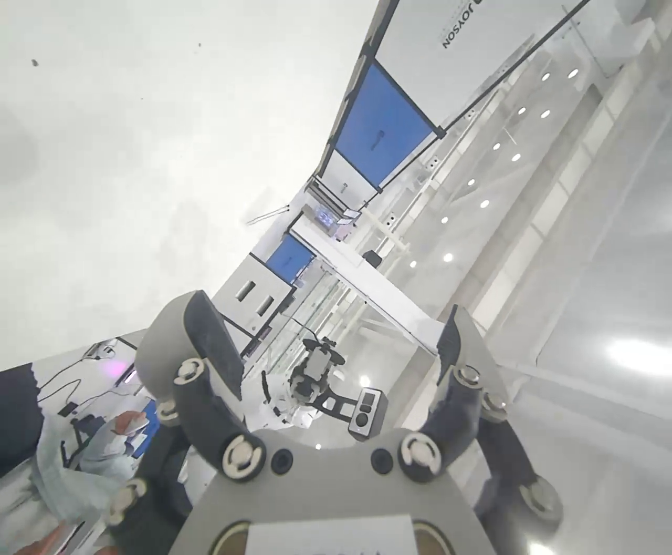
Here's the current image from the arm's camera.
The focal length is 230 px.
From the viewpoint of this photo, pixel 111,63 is 0.1 m away.
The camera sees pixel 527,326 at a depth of 3.0 m.
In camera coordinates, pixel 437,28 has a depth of 1.3 m.
